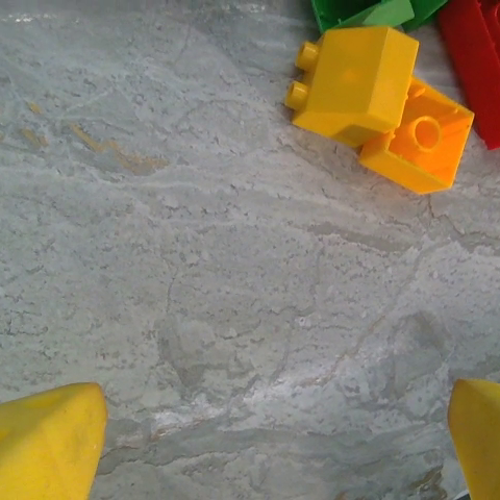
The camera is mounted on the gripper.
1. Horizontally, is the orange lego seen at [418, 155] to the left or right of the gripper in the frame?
right
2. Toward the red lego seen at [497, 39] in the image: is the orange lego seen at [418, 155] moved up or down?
up
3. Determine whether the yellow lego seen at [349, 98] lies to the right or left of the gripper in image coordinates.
right
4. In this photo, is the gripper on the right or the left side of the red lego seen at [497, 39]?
left
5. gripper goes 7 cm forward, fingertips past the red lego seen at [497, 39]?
no
